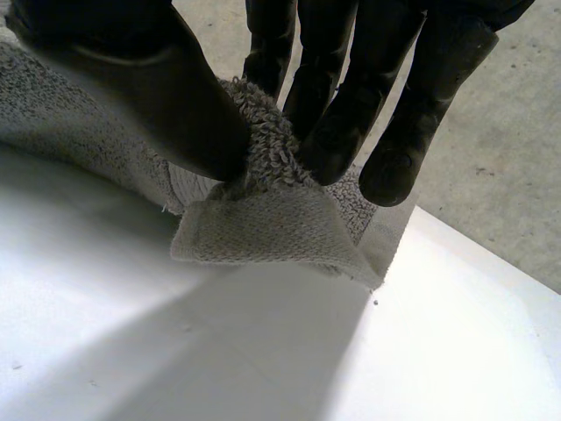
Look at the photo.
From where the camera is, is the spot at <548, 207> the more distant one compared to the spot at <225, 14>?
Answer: No
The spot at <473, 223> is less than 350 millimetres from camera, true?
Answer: No
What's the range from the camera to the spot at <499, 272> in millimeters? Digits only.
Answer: 507
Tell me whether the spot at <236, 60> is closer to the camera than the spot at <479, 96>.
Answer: No
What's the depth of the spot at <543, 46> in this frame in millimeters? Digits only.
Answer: 508
